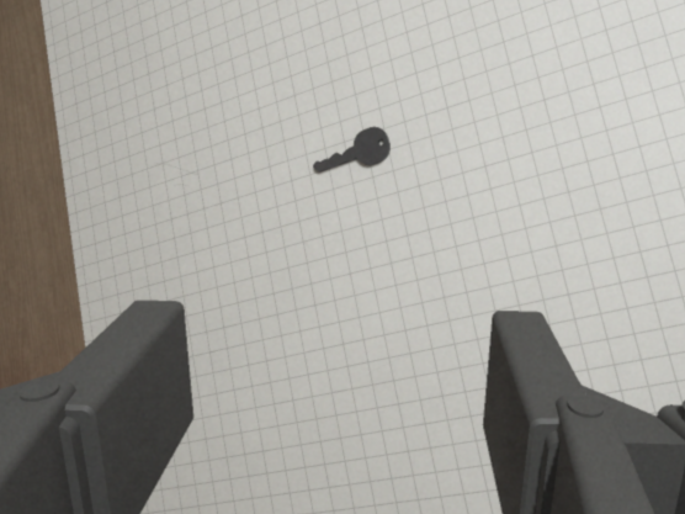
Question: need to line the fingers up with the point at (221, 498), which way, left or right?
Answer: Left.

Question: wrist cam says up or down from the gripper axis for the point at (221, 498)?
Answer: Down.

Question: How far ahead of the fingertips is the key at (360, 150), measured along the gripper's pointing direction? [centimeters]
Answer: ~29.0 centimeters.

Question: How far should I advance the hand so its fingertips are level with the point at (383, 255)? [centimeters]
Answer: ~26.2 centimeters.

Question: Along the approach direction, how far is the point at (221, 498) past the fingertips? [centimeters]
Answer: ~23.2 centimeters.

